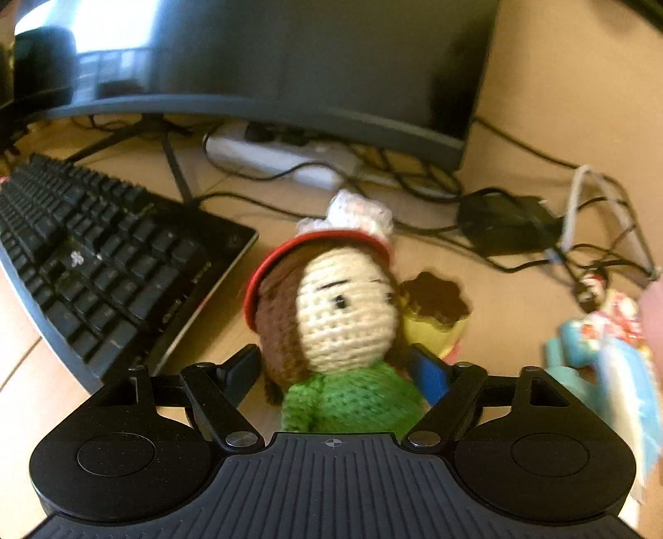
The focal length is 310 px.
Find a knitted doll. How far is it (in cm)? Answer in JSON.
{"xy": [321, 307], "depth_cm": 10.9}
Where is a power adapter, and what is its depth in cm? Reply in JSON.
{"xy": [498, 225], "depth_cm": 23.6}
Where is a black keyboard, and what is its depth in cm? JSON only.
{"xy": [111, 266], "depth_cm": 14.6}
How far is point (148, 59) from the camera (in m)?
0.181
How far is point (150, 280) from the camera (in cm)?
14.3
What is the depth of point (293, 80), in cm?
16.5
